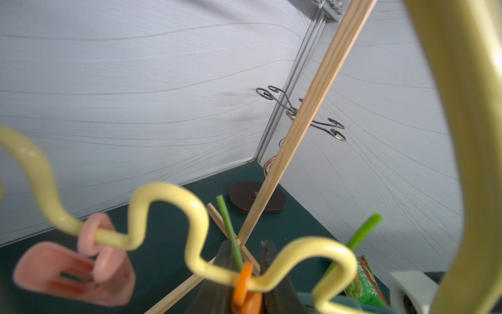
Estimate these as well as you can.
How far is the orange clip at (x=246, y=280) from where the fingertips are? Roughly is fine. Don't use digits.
three centimetres
